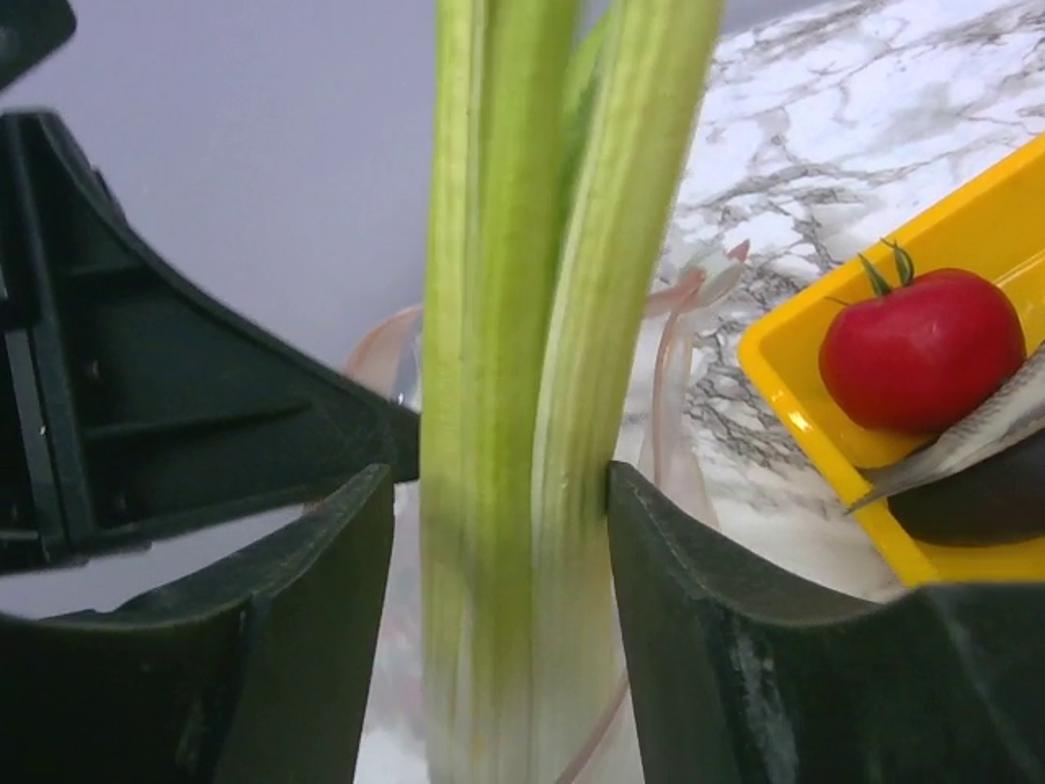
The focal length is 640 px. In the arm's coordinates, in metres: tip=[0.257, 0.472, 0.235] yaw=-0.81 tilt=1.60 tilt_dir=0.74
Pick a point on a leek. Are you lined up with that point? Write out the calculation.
Leek: pixel (560, 142)
Going straight down, the gripper lands at: (500, 480)
Offset right in the picture ≈ 0.049 m
Offset up in the picture ≈ 0.030 m
Picture right, in the arm's axes = (cos(yaw), sin(yaw)) = (cos(-0.81), sin(-0.81)) = (0.689, -0.724)
Picture up, in the arm's axes = (-sin(yaw), cos(yaw)) = (0.724, 0.689)
Move = offset right * picture right + offset up * picture up = 0.049 * (0.689, -0.724) + 0.030 * (0.724, 0.689) = (0.055, -0.015) m
Goal = tip + move = (0.257, 0.472) + (0.055, -0.015) = (0.312, 0.457) m
Distance to move = sqrt(0.055^2 + (-0.015)^2) = 0.057 m
Lined up (within 0.02 m)? 0.057 >= 0.02, so no
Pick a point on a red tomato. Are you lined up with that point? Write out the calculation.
Red tomato: pixel (916, 355)
Going straight down, the gripper lands at: (500, 480)
Offset right in the picture ≈ 0.104 m
Offset up in the picture ≈ 0.096 m
Picture right, in the arm's axes = (cos(yaw), sin(yaw)) = (cos(-0.81), sin(-0.81)) = (0.689, -0.724)
Picture up, in the arm's axes = (-sin(yaw), cos(yaw)) = (0.724, 0.689)
Move = offset right * picture right + offset up * picture up = 0.104 * (0.689, -0.724) + 0.096 * (0.724, 0.689) = (0.141, -0.009) m
Goal = tip + move = (0.257, 0.472) + (0.141, -0.009) = (0.398, 0.463) m
Distance to move = sqrt(0.141^2 + (-0.009)^2) = 0.141 m
Lined up (within 0.02 m)? 0.141 >= 0.02, so no
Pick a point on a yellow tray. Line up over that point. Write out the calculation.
Yellow tray: pixel (985, 229)
Going straight down, the gripper lands at: (500, 480)
Offset right in the picture ≈ 0.158 m
Offset up in the picture ≈ 0.171 m
Picture right, in the arm's axes = (cos(yaw), sin(yaw)) = (cos(-0.81), sin(-0.81)) = (0.689, -0.724)
Picture up, in the arm's axes = (-sin(yaw), cos(yaw)) = (0.724, 0.689)
Move = offset right * picture right + offset up * picture up = 0.158 * (0.689, -0.724) + 0.171 * (0.724, 0.689) = (0.233, 0.003) m
Goal = tip + move = (0.257, 0.472) + (0.233, 0.003) = (0.490, 0.475) m
Distance to move = sqrt(0.233^2 + 0.003^2) = 0.233 m
Lined up to begin with (within 0.02 m)? 0.233 >= 0.02, so no
